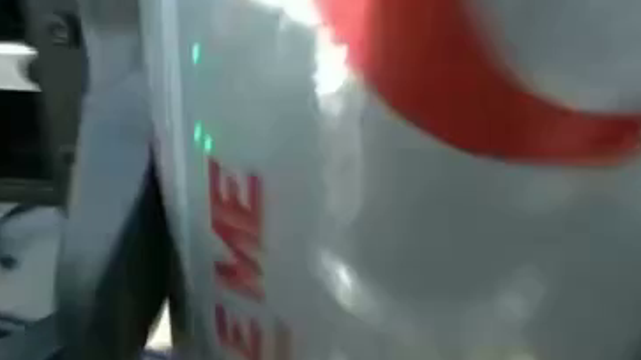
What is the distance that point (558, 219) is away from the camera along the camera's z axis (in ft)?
0.19

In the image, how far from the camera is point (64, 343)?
0.07 m

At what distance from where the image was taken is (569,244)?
0.195 ft

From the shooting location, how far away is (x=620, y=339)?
2.74 inches

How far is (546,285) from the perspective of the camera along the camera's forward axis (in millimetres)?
61

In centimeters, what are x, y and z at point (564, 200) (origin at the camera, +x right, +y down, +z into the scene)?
(2.4, 0.2, 5.7)

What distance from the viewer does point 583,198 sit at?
57 mm

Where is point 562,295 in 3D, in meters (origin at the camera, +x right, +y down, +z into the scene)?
(0.026, 0.013, 0.062)

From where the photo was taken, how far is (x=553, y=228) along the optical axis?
0.06 metres

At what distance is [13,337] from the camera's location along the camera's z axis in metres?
0.08

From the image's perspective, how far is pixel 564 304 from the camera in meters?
0.06
